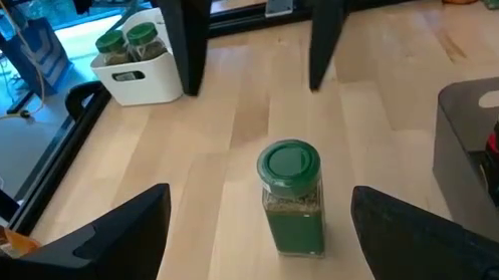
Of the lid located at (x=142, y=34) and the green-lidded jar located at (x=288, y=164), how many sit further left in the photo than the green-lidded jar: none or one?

One

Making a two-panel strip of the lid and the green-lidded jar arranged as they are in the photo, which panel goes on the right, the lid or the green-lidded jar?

The green-lidded jar

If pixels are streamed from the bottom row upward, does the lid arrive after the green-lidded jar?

Yes

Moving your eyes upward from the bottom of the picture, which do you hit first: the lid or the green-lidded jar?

The green-lidded jar

